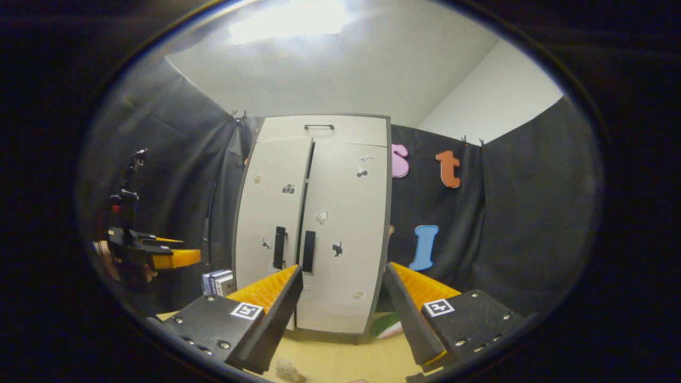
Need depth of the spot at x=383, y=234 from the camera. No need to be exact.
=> Relative to the camera, the spot at x=383, y=234 sits at a depth of 51cm.
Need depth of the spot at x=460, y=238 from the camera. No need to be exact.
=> Relative to the camera, the spot at x=460, y=238 sits at a depth of 86cm.
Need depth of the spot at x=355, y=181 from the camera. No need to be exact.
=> Relative to the camera, the spot at x=355, y=181 sits at a depth of 56cm.
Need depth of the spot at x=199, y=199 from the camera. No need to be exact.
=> Relative to the camera, the spot at x=199, y=199 sits at a depth of 80cm.
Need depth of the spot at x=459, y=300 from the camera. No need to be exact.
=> Relative to the camera, the spot at x=459, y=300 sits at a depth of 6cm.
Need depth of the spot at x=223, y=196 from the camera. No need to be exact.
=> Relative to the camera, the spot at x=223, y=196 sits at a depth of 84cm.
